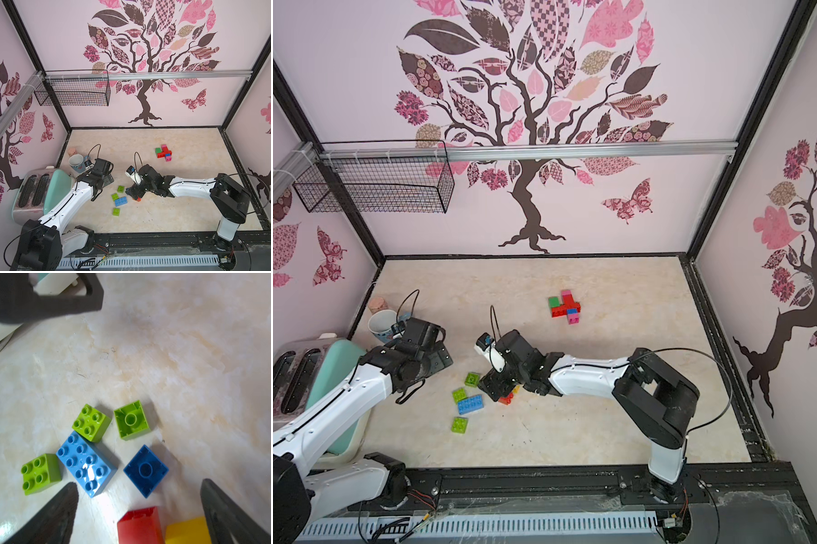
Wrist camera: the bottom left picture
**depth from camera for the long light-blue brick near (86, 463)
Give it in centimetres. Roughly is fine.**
16

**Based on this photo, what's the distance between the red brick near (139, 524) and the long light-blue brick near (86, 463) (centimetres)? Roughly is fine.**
7

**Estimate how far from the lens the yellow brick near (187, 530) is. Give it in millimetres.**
125

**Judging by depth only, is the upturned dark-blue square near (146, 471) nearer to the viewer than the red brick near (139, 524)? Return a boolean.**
false

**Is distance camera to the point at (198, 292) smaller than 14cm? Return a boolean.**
false

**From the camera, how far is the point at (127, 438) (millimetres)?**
164

